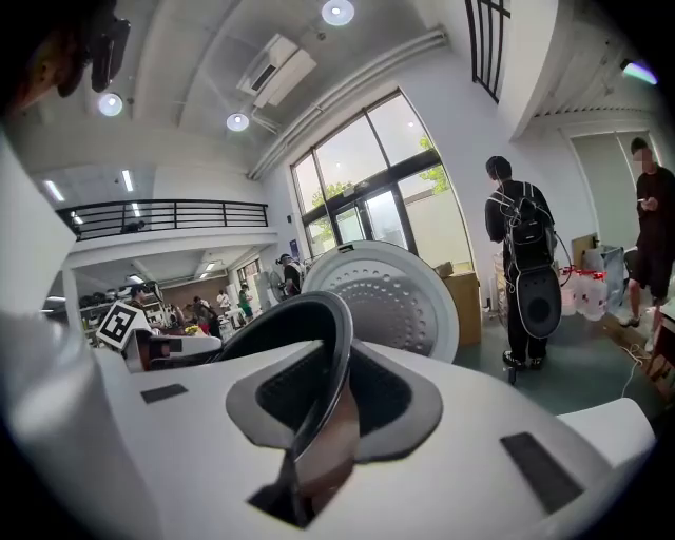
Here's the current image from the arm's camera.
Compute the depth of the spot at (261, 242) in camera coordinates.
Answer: Roughly 414.5 centimeters from the viewpoint.
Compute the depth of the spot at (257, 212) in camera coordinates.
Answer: Roughly 443.8 centimeters from the viewpoint.
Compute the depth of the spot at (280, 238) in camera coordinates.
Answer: Roughly 442.9 centimeters from the viewpoint.
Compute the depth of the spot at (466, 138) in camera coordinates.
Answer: Roughly 165.1 centimeters from the viewpoint.
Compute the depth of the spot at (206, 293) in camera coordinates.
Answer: Roughly 562.0 centimeters from the viewpoint.
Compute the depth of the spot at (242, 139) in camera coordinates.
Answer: Roughly 380.2 centimeters from the viewpoint.
